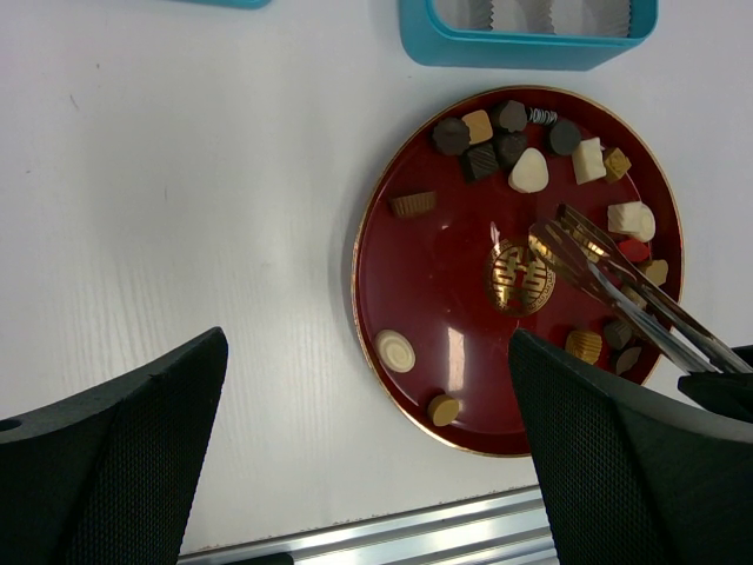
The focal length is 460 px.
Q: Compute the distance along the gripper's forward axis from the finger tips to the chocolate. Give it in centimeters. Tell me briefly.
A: 22.3 centimetres from the fingertips.
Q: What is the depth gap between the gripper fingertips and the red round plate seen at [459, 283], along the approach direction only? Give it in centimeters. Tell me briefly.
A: The red round plate: 16.2 centimetres.
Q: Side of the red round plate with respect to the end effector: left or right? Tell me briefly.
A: Right!
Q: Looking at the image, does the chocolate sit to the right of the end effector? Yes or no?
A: Yes
